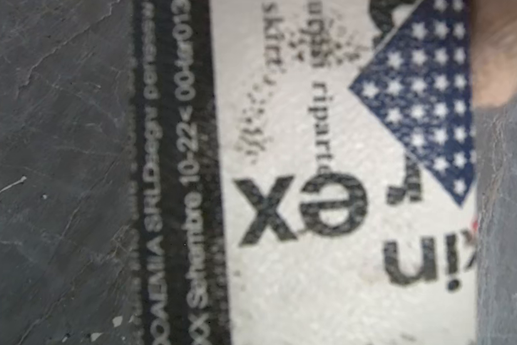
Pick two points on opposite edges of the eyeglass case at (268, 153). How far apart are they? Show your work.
Actual size ~ 5.3 cm
Edge pixels: (134, 155), (473, 150)
Size in the image = sqrt((473 - 134)**2 + (155 - 150)**2) = 339 px
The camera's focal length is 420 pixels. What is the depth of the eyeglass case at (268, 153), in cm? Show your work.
Depth = focal length * actual size / size in the image = 420 * 5.3 / 339 = 6.6 cm
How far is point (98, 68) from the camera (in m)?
0.204
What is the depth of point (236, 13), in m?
0.061
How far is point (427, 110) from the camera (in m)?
0.066
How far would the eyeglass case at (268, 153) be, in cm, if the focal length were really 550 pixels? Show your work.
Depth = focal length * actual size / size in the image = 550 * 5.3 / 339 = 8.6 cm
